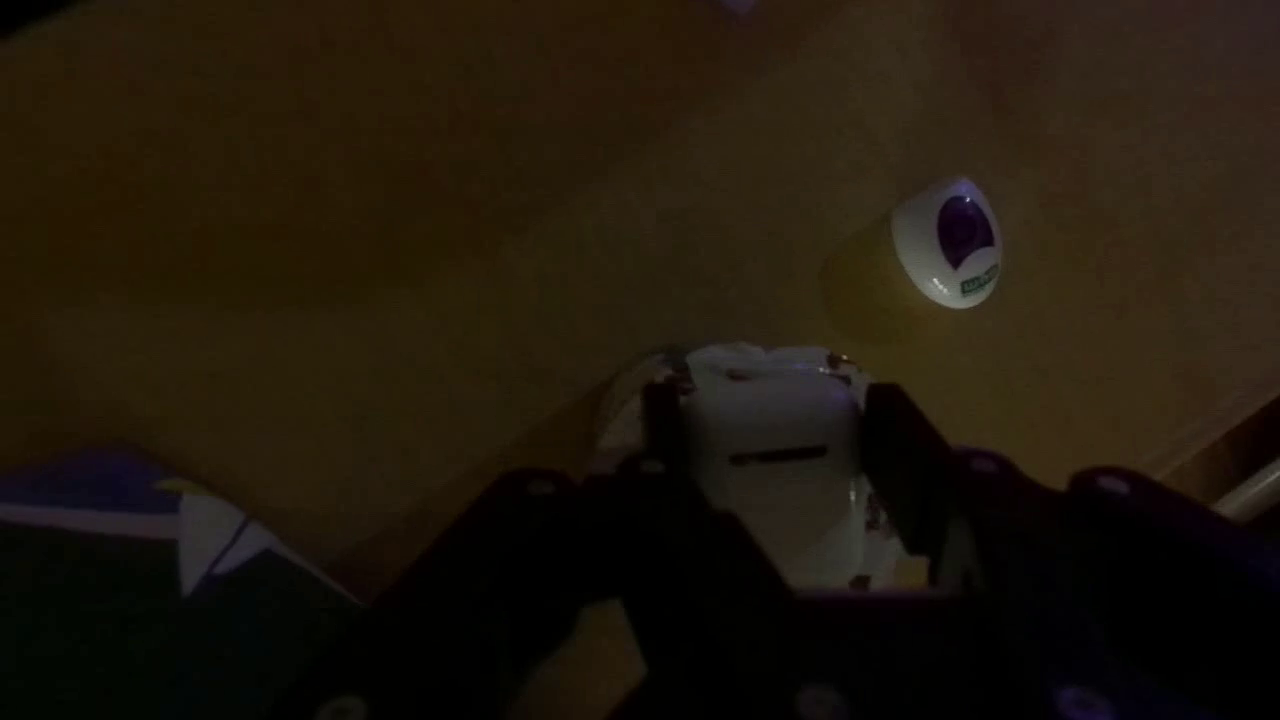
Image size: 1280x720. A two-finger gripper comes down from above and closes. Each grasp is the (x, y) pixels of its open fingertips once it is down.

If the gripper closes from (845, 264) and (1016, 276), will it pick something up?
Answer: Yes

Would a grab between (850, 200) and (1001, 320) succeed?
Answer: Yes

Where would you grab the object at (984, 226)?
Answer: [[878, 284], [998, 214]]

